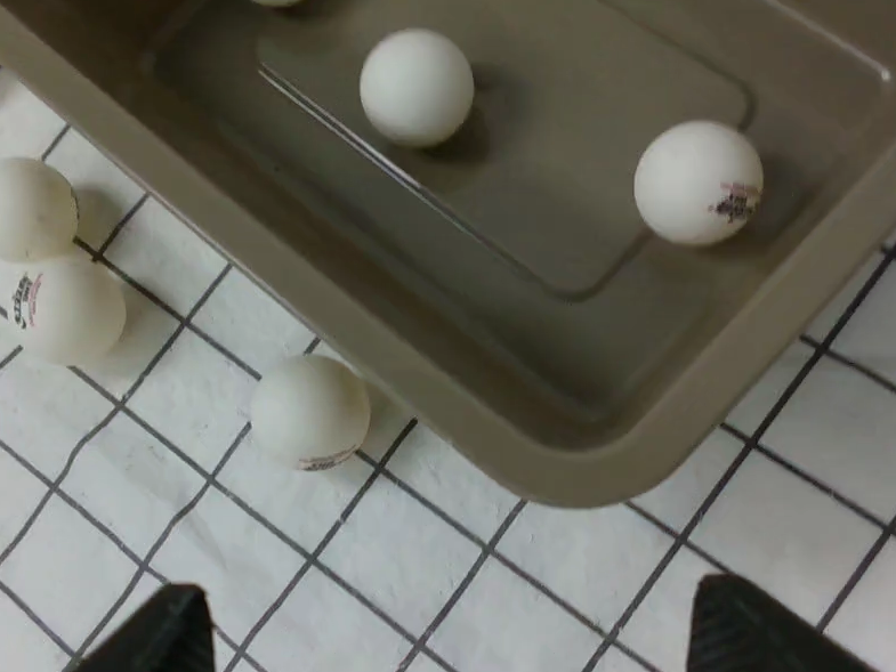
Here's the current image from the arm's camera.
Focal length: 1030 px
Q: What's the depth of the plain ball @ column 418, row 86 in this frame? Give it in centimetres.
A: 35.8 centimetres
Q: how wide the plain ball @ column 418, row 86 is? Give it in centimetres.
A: 4.0 centimetres
